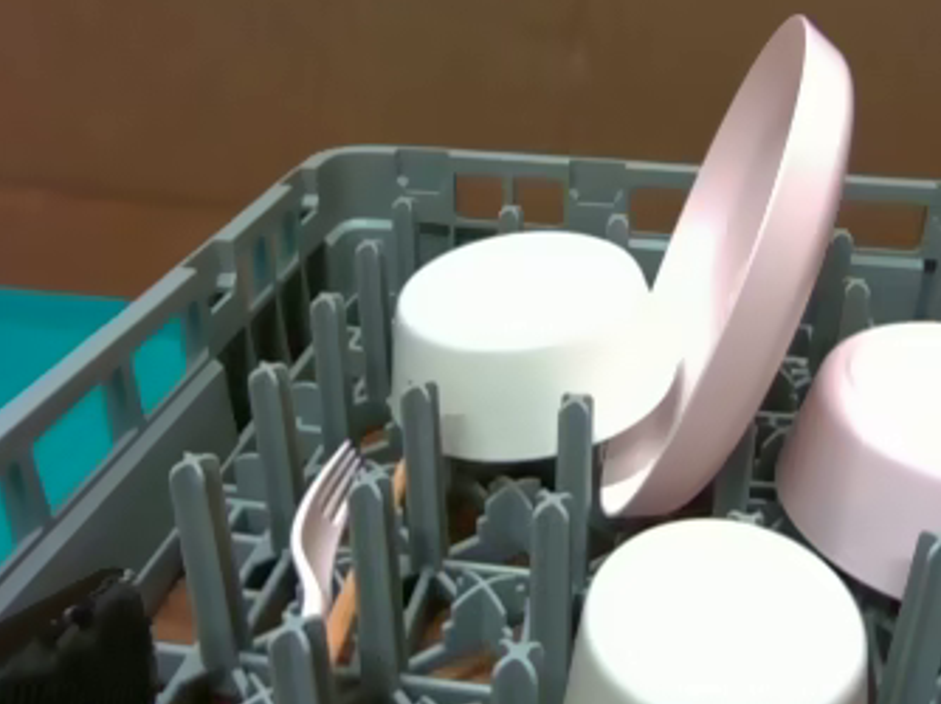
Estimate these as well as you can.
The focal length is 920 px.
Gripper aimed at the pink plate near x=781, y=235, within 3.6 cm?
No
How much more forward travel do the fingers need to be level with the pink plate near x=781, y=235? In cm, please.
14.7 cm
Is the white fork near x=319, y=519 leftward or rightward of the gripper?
Left
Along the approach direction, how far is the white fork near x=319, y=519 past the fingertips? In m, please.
0.167 m
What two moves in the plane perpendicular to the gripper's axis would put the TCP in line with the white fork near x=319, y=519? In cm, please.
8.7 cm to the left and 12.2 cm down
